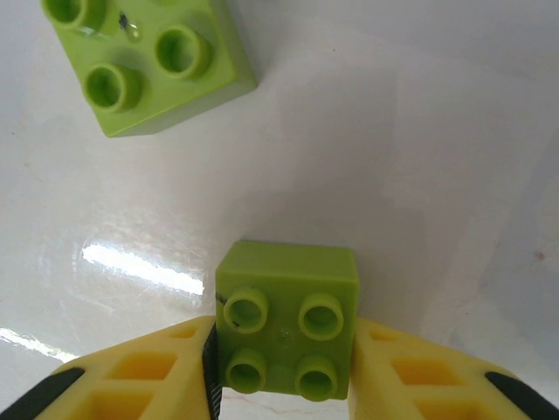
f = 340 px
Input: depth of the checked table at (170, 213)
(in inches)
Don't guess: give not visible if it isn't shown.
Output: not visible
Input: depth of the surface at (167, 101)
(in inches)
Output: About 2.7 inches.
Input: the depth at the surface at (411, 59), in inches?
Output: Close to 3.0 inches.
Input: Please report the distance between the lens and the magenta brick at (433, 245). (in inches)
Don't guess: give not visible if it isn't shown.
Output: not visible
